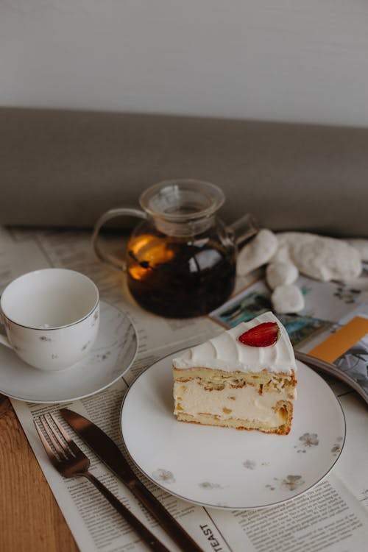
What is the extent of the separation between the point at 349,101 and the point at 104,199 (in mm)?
448

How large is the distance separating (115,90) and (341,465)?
2.33 ft

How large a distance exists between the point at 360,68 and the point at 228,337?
563mm

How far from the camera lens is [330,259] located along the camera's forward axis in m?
0.91

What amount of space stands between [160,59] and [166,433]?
2.05 feet

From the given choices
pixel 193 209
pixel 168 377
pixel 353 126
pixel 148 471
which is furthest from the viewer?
pixel 353 126

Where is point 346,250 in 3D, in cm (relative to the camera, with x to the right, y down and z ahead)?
(26, -4, 92)

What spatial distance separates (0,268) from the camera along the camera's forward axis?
940 millimetres

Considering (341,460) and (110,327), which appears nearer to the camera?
(341,460)

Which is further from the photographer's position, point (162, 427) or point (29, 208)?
point (29, 208)

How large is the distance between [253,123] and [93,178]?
11.2 inches

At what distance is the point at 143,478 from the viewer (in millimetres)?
619

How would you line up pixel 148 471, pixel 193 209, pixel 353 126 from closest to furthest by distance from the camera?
pixel 148 471 → pixel 193 209 → pixel 353 126

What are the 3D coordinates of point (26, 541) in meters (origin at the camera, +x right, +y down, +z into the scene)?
(-0.15, 0.25, 0.56)

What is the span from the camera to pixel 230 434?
659 mm

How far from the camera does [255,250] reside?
0.92 m

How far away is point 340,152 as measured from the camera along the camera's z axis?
94 cm

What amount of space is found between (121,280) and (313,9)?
0.52 meters

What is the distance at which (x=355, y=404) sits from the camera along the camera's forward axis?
0.70 m

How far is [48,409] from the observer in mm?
700

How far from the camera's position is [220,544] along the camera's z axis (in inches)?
22.0

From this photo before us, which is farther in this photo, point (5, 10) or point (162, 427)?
point (5, 10)

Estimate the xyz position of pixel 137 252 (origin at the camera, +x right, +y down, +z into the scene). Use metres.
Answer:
(-0.07, -0.03, 0.83)
